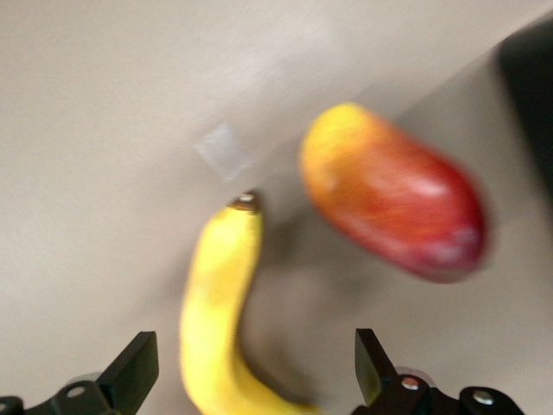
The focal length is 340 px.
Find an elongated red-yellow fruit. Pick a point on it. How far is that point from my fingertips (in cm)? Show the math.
Where the fingertips would meet: pixel (258, 337), depth ~ 16.4 cm
Elongated red-yellow fruit: pixel (400, 199), depth ~ 15.6 cm
Forward = object depth - fingertip depth = 15.6 - 16.4 = -0.8 cm
Right of the fingertips ~ 6.7 cm
Down from the fingertips ~ -6.8 cm
Straight-line distance = sqrt(forward**2 + right**2 + down**2) = sqrt((-0.8)**2 + 6.7**2 + (-6.8)**2) = 9.6 cm
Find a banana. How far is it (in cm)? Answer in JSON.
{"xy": [221, 386], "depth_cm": 21.2}
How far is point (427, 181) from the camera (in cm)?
15.6
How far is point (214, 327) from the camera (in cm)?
19.9
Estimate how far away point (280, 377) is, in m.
0.256
